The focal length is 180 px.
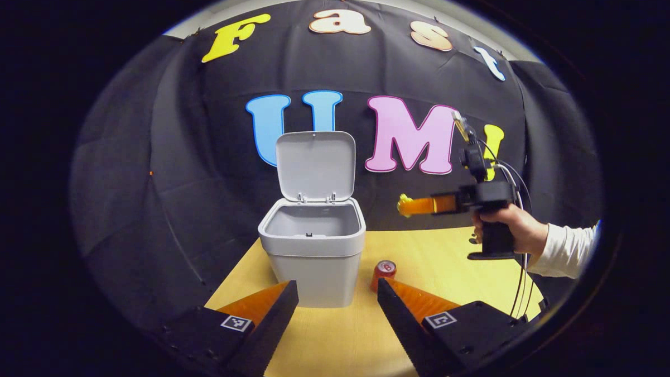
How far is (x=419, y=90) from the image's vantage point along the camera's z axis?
48.7 centimetres

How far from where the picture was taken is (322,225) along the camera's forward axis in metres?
0.516

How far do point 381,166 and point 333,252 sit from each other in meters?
0.431

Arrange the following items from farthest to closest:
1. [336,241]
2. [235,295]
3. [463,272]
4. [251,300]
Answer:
[463,272]
[235,295]
[336,241]
[251,300]

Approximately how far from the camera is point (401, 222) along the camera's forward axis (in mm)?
745

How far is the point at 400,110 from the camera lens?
1.714ft

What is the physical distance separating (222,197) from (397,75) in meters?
0.884

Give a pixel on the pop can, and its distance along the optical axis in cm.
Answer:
(384,274), 41.0 cm

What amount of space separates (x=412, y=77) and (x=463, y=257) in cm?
80.5

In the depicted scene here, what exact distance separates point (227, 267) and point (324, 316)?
2.411 feet

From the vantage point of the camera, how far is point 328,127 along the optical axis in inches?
22.03

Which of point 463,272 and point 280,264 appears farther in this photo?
point 463,272

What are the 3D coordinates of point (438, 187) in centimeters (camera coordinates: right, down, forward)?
(42.7, -0.8, 64.8)

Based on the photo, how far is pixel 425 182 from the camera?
64.3 centimetres

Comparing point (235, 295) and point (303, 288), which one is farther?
point (235, 295)

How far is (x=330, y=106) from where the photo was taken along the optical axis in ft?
1.727

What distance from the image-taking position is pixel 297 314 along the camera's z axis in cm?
35.3

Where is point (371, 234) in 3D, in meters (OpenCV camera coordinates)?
(0.162, 0.230, 0.760)

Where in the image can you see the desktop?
[464,260]
